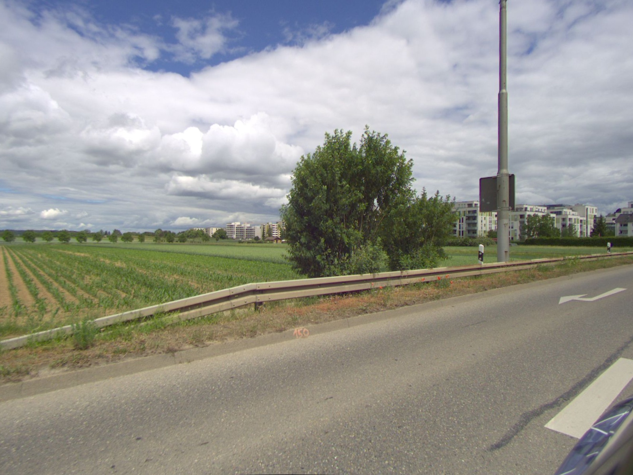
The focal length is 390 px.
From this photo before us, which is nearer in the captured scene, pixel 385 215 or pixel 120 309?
pixel 385 215

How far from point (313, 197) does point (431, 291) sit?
339 centimetres

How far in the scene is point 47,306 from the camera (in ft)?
42.9

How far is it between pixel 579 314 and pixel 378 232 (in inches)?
179

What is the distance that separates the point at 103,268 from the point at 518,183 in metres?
28.1

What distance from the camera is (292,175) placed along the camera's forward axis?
8211mm

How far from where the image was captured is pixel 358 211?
8.33 m

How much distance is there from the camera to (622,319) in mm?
7666

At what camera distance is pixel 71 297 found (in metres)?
16.4

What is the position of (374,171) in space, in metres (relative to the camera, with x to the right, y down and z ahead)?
(1.22, -1.33, 8.39)

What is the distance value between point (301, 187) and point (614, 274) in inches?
584

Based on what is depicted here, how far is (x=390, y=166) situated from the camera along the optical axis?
27.9ft

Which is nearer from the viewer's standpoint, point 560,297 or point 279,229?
point 279,229

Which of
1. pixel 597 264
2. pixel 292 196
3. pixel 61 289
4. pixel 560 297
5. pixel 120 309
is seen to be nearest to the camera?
pixel 292 196

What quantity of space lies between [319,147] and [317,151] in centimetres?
29

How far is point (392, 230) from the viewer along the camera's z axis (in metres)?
10.7

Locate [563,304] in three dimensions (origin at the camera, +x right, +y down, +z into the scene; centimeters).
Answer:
(533, 140, 894)

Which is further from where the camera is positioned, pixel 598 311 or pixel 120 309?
pixel 120 309

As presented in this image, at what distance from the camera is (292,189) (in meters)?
8.79

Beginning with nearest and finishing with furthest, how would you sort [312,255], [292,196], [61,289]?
[312,255] → [292,196] → [61,289]

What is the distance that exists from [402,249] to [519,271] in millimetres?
5489

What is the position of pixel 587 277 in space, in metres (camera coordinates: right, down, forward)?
(9.69, 1.37, 14.86)

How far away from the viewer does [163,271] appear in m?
27.8
